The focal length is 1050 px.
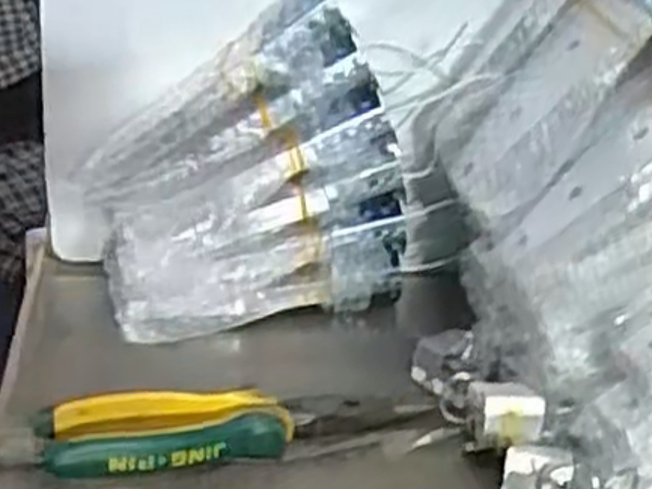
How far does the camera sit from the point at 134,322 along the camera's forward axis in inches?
23.50

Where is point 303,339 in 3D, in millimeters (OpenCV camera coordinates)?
(-13, 56, 618)

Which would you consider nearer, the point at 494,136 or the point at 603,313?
the point at 603,313

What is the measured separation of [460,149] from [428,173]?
1.86 inches

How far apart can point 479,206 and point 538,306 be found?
80mm

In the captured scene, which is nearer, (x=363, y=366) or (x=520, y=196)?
(x=520, y=196)

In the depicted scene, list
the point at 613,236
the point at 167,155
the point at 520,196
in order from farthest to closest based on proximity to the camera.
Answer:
the point at 167,155 → the point at 520,196 → the point at 613,236

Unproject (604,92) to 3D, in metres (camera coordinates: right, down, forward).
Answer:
(0.140, -0.077, 0.522)

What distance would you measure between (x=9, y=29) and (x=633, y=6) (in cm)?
66.5

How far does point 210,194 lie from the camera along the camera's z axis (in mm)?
572

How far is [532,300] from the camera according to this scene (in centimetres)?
48.7

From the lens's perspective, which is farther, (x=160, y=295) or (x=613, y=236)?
(x=160, y=295)

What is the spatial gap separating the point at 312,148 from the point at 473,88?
95mm

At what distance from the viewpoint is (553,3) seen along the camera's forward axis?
1.821ft

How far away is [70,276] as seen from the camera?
25.46 inches

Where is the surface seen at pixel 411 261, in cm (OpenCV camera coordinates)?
(5.5, 1.1, 67.0)

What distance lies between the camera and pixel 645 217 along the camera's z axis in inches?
18.44

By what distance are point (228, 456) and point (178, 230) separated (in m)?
0.139

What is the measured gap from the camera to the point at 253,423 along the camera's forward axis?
484 millimetres

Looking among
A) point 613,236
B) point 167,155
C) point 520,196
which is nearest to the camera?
point 613,236

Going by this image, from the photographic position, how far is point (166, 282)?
23.05 inches

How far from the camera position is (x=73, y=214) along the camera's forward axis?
63.5 centimetres

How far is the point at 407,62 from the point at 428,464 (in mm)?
246
